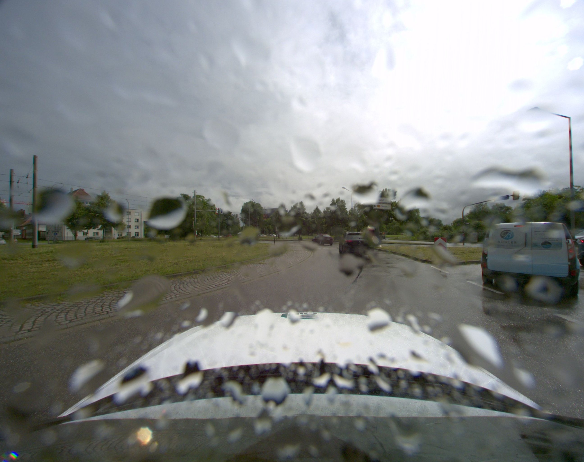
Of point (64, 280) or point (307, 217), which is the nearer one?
point (64, 280)

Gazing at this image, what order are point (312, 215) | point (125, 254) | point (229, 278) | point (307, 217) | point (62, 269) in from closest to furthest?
1. point (229, 278)
2. point (62, 269)
3. point (125, 254)
4. point (307, 217)
5. point (312, 215)

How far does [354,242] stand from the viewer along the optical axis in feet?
39.7

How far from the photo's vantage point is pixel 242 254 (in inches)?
444

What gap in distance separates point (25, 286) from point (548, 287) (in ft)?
42.2

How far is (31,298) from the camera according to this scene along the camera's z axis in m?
4.44

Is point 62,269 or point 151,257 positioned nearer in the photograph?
point 62,269

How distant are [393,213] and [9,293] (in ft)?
127

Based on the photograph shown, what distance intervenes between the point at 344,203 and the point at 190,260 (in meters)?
41.9

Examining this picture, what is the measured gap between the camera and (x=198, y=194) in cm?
6708

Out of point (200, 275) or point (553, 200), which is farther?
point (553, 200)

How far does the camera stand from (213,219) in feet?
262

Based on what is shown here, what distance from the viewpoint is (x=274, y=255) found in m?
12.7

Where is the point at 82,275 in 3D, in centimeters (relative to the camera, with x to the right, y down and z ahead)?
(-615, 129, 630)

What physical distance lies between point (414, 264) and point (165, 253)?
13.5m

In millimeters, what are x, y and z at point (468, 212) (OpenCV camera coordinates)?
(8041, -771, 10191)

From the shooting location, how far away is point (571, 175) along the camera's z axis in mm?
15502

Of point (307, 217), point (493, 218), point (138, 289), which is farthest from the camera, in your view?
point (307, 217)

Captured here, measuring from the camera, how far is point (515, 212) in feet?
111

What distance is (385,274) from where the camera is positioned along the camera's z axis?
7.62 m

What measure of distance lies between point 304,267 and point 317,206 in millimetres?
52686

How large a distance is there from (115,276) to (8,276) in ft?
9.16

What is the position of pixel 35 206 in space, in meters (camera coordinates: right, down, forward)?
(-24.23, -2.15, 20.27)
